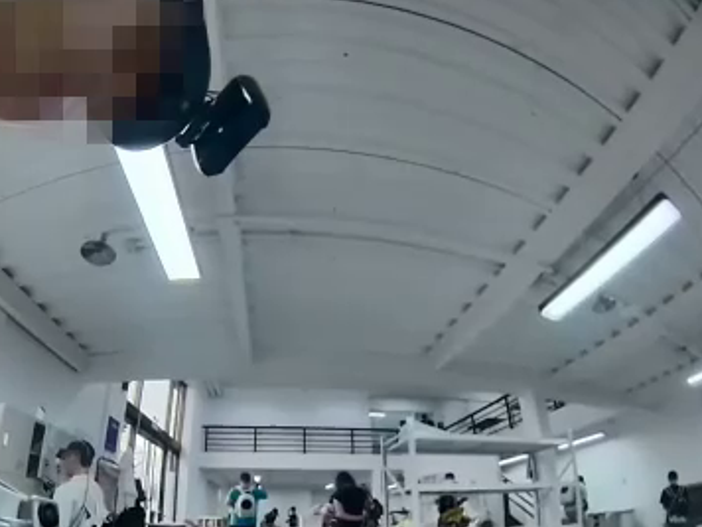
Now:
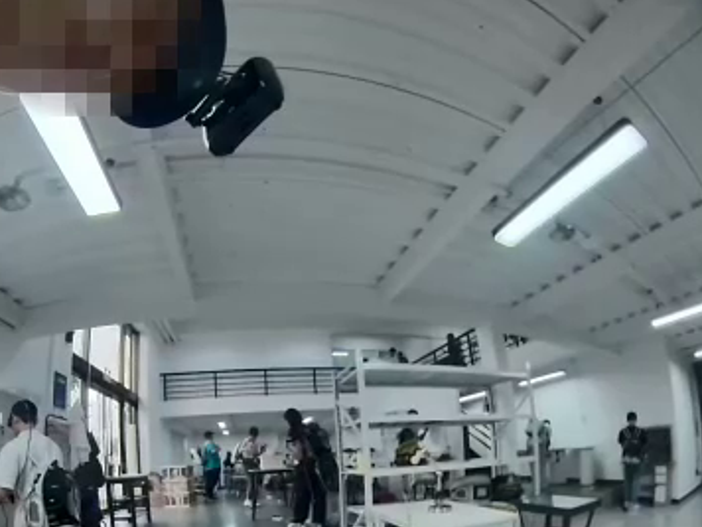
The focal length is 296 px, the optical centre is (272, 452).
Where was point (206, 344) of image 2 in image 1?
[249, 399]
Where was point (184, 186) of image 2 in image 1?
[256, 258]
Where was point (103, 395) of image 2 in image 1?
[149, 442]
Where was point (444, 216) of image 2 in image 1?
[493, 291]
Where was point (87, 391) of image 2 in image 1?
[136, 437]
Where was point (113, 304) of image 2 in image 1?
[173, 360]
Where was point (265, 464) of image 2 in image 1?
[304, 524]
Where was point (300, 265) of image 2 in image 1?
[354, 334]
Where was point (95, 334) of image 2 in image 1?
[148, 384]
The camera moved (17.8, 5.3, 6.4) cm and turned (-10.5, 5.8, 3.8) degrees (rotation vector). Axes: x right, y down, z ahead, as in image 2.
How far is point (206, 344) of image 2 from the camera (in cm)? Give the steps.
Same point in image 1: (249, 399)
Lens distortion: small
Corrected for the turn = (249, 399) rotated by (10.5, -5.8, -3.8) degrees = (211, 342)
Disparity in x = 211 - 206 = 5 px, too small to triangulate
Estimated depth: about 459.8 cm
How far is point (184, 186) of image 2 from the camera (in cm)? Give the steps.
Same point in image 1: (256, 258)
Lens distortion: too large to triangulate
Estimated depth: about 149.7 cm
